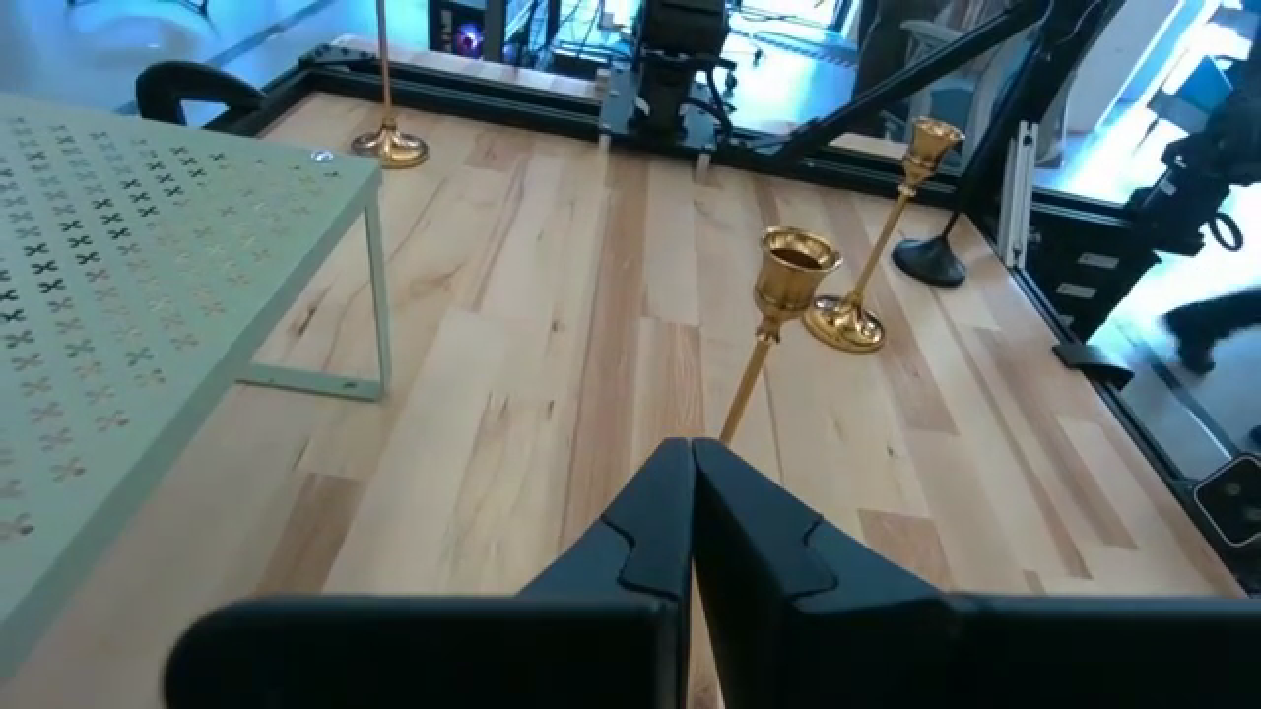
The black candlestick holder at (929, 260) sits 61.2 cm from the camera.
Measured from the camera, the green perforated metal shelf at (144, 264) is 21.7 cm away.
